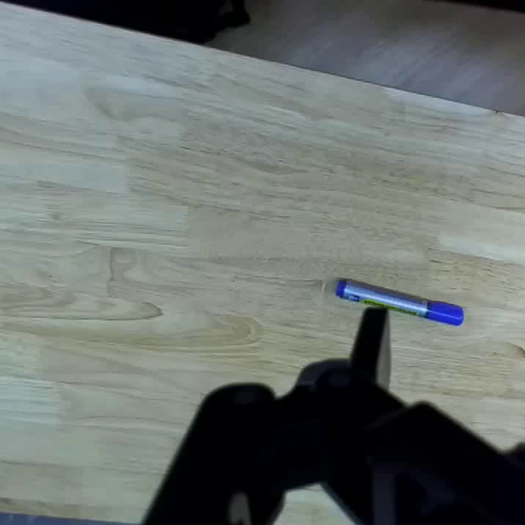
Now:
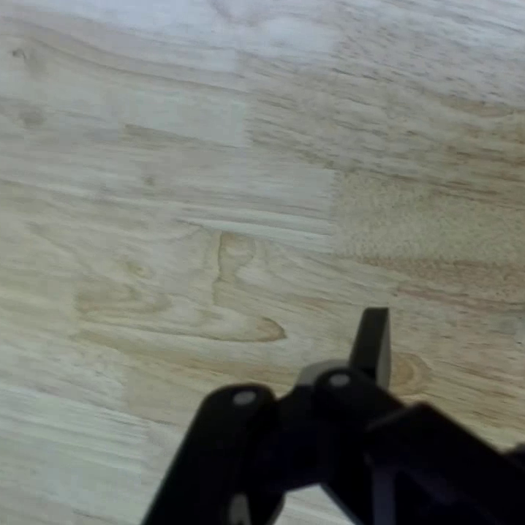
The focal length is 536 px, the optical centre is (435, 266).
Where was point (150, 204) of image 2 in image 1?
[58, 232]
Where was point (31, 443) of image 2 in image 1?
out of view
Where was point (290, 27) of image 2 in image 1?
[152, 122]
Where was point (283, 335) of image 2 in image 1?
[160, 313]
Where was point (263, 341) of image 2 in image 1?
[146, 318]
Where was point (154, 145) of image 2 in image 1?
[59, 193]
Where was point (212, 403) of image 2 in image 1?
on the gripper
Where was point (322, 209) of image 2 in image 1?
[181, 230]
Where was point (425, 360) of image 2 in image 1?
[257, 320]
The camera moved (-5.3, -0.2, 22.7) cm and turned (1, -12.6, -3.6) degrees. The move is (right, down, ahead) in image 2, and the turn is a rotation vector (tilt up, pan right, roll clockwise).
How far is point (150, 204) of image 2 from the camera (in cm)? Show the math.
Same point in image 1: (58, 232)
Lens distortion: small
Without the rotation = (58, 232) rotated by (-1, 12.6, 3.6) degrees = (215, 227)
Disparity in x = 215 - 150 = 65 px
Pixels from centre = 215 - 435 = -220 px
Depth = (focal length × move right - pixels from centre × move ahead) / disparity = (536 × (-5.3) - (-220) × 22.7) / 65 = (-2840.8 - (-4994)) / 65 = 2153.2 / 65 = 33.1 cm
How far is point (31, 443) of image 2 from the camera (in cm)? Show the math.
Same point in image 1: out of view, so can't triangulate
Estimated depth ≈ 40.1 cm
